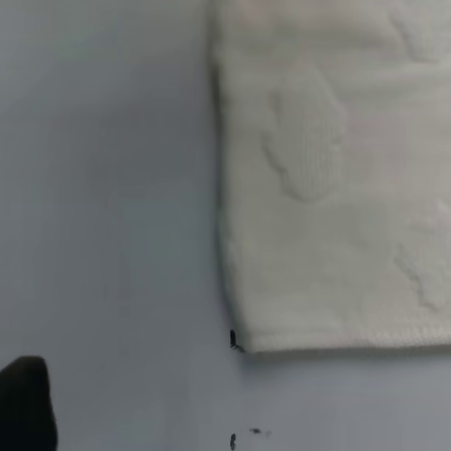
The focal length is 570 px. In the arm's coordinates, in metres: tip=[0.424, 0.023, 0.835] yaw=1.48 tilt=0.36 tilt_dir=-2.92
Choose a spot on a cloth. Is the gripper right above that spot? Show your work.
Cloth: at (381, 117)
Where the gripper would land: (268, 293)
Offset right in the image ≈ 0.041 m
Offset up in the image ≈ 0.066 m
Image right, in the arm's axes = (cos(yaw), sin(yaw)) = (cos(1.48), sin(1.48)) = (0.091, 0.996)
Image up, in the arm's axes = (-sin(yaw), cos(yaw)) = (-0.996, 0.091)
Move = offset right × image right + offset up × image up = 0.041 × (0.091, 0.996) + 0.066 × (-0.996, 0.091) = (-0.062, 0.047) m
New position = tip + move = (0.424, 0.023) + (-0.062, 0.047) = (0.362, 0.070) m
Distance to move = √((-0.062)² + 0.047²) = 0.078 m
Lined up (within 0.02 m)? 0.078 ≥ 0.02, so no
